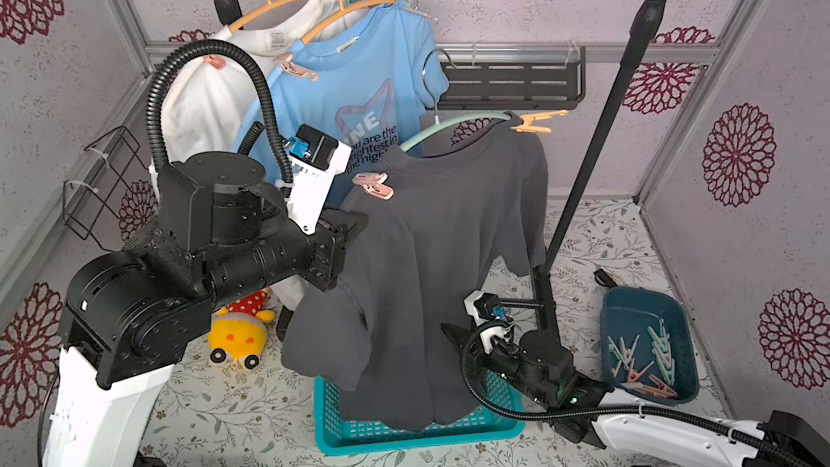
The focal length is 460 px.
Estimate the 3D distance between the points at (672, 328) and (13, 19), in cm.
126.9
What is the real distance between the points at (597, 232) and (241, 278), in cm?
101.4
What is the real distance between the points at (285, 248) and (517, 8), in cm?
75.2
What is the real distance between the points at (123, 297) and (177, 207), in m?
0.070
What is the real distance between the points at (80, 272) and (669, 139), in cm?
121.5
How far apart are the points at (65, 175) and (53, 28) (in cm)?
22.9
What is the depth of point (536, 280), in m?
1.041
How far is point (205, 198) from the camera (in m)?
0.315
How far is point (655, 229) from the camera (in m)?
1.241
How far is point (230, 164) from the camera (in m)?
0.346
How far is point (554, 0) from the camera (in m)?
0.889
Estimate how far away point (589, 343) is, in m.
0.970
